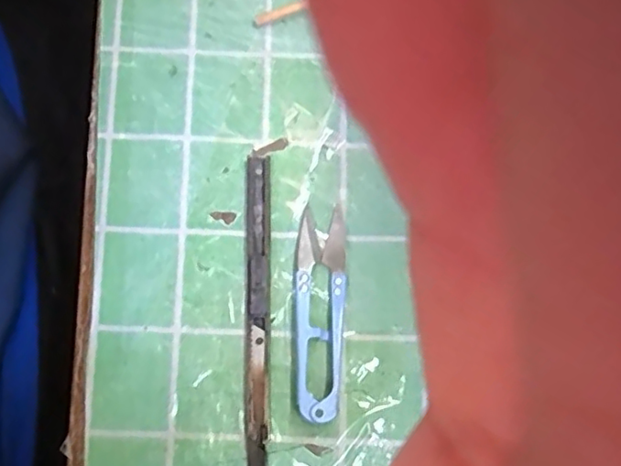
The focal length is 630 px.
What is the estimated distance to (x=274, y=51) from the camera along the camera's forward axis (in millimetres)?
338

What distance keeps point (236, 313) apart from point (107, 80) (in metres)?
0.136

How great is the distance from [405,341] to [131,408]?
0.426 ft

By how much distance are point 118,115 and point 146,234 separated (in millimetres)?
64

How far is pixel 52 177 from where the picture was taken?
398mm

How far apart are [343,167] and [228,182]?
5.7 cm

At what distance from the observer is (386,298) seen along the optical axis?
297 mm

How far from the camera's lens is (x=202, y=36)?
0.334 metres

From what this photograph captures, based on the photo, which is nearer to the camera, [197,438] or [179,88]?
[197,438]

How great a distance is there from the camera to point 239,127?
1.049 feet

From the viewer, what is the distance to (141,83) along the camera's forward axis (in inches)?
12.68

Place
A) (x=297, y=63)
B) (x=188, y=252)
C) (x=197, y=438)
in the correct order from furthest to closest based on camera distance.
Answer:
1. (x=297, y=63)
2. (x=188, y=252)
3. (x=197, y=438)

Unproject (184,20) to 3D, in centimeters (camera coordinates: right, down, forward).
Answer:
(-6.6, -10.7, 33.6)

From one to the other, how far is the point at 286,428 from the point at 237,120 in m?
0.153

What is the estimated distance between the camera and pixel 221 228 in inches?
11.91

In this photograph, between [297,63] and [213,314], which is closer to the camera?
[213,314]

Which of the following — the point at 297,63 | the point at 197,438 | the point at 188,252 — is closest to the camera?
the point at 197,438

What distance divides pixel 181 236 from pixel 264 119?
0.239 ft

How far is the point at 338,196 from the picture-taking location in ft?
1.024

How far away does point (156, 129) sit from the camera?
31.4 cm

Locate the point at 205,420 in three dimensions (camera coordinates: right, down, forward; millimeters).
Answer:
(-48, 85, 271)

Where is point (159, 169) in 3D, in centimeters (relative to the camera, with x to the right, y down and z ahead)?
(-7.4, -3.0, 30.8)

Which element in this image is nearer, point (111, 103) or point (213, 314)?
point (213, 314)
